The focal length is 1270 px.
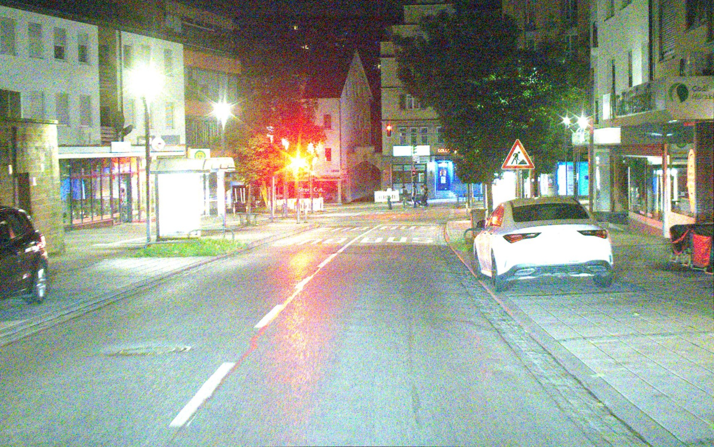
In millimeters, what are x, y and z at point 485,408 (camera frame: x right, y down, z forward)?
(982, 1417, 9596)

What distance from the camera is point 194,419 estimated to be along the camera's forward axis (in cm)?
898

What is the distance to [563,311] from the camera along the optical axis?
17.1 m

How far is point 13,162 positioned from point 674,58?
674 inches

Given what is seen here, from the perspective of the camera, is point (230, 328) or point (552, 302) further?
point (552, 302)

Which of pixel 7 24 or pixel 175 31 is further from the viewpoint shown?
pixel 175 31

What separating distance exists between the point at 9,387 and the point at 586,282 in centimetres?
1094

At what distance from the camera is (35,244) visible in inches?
703

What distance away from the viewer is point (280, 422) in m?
8.80

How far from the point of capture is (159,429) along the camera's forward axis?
27.7ft

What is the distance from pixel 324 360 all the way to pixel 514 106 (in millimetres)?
22482

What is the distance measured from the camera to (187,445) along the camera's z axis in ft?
25.9

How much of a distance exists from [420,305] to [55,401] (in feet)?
31.2

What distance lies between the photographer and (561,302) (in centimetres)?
1842

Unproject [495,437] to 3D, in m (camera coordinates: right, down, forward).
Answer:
(0.94, 1.43, 8.46)

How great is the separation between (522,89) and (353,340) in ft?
67.1

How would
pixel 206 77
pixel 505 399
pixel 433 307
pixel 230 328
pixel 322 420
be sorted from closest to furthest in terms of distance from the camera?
pixel 322 420
pixel 505 399
pixel 230 328
pixel 433 307
pixel 206 77

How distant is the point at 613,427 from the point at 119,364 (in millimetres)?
5044

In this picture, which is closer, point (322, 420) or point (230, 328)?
point (322, 420)

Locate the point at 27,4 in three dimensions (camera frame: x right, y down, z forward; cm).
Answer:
(-1374, -892, 5346)

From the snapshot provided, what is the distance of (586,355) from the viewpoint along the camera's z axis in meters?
12.6

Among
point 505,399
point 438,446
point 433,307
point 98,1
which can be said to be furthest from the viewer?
point 98,1

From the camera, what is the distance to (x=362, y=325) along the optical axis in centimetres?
1533
